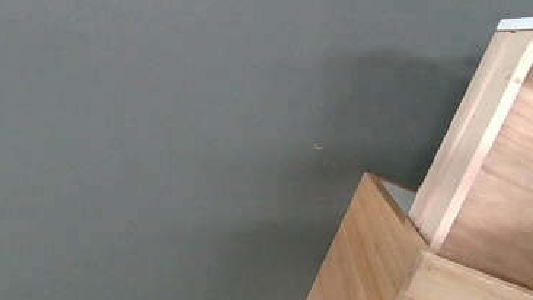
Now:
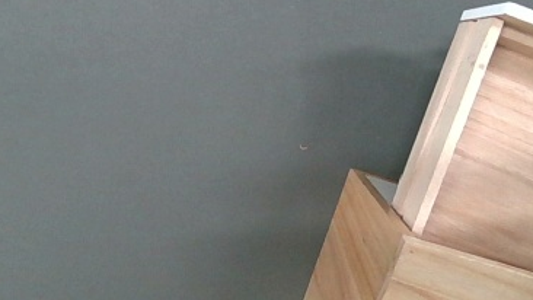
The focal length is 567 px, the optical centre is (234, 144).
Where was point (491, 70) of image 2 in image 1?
[525, 85]
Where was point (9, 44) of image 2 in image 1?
[22, 18]
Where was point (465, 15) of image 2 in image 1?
[502, 24]
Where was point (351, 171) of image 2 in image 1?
[366, 174]
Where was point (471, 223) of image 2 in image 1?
[487, 240]
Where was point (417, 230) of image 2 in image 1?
[435, 246]
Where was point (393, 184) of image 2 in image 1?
[410, 193]
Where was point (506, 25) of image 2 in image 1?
out of view
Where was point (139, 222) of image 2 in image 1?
[143, 210]
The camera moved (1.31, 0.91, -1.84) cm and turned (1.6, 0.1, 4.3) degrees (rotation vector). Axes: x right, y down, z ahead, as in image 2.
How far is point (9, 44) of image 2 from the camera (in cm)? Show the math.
In image 1: (22, 18)
Lens distortion: small
Without the rotation = (22, 18) rotated by (-1.6, -0.1, -4.3) degrees = (14, 51)
Disparity in y = 51 - 44 = 7 px, too small to triangulate
Depth by eye ~ 58.9 cm
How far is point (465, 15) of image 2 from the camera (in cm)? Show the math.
In image 1: (502, 24)
Lens distortion: small
Without the rotation = (502, 24) rotated by (-1.6, -0.1, -4.3) degrees = (490, 21)
Disparity in x = 490 - 465 = 25 px
Pixels from centre = 490 - 234 = 256 px
Depth = (focal length * move right - pixels from centre * move ahead) / disparity = (567 * 1.31 - 256 * (-1.84)) / 25 = (742.77 - (-471.04)) / 25 = 1213.81 / 25 = 48.6 cm
